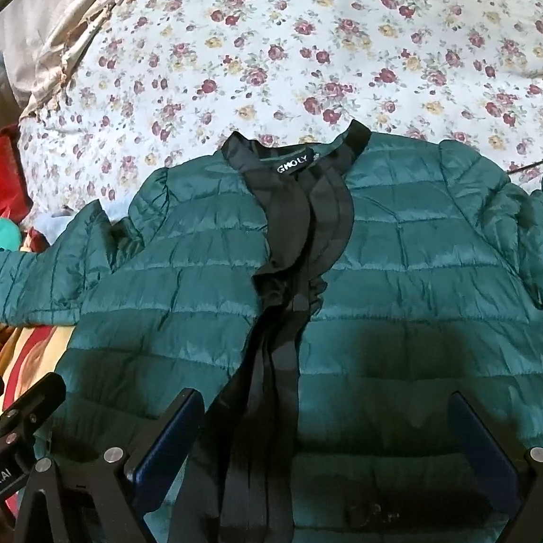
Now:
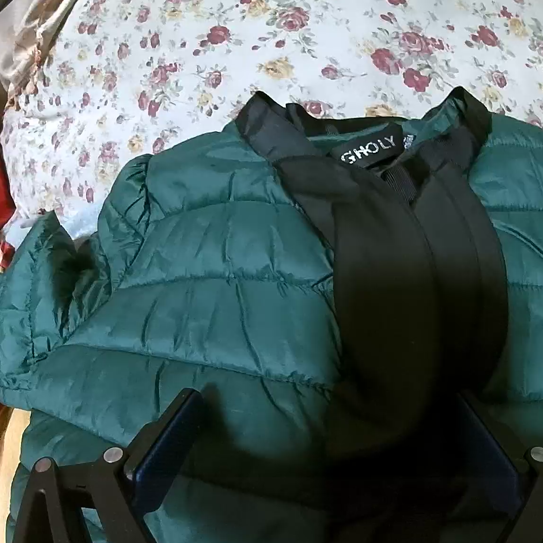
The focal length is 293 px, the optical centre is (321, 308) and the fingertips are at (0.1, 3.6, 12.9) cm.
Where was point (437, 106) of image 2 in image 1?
[342, 132]
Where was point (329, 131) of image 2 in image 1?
[272, 154]
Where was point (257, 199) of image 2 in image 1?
[233, 192]
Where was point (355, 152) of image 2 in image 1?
[284, 166]
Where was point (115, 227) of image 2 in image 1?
[144, 211]
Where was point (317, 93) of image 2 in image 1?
[270, 129]
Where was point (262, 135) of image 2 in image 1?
[236, 158]
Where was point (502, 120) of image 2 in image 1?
[378, 136]
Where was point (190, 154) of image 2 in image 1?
[195, 168]
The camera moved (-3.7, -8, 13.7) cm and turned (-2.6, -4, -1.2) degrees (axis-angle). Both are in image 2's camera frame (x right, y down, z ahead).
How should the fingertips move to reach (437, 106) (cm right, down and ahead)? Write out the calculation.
Match in image 1: (342, 132)
Lens distortion: too large to triangulate
Estimated depth ≈ 17.5 cm
Right of the camera ≈ 9.1 cm
Down from the camera ≈ -15.8 cm
Offset = (right, down, depth) - fingertips = (9.1, -15.8, 17.5) - (0.1, 3.6, 12.9) = (9.0, -19.4, 4.6) cm
Would closing now pinch that exact spot? no
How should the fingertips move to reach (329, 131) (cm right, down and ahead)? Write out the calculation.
Match in image 1: (272, 154)
Lens distortion: too large to triangulate
Estimated depth ≈ 16.3 cm
Right of the camera ≈ 0.6 cm
Down from the camera ≈ -11.4 cm
Offset = (right, down, depth) - fingertips = (0.6, -11.4, 16.3) - (0.1, 3.6, 12.9) = (0.5, -15.0, 3.4) cm
Would closing now pinch that exact spot? no
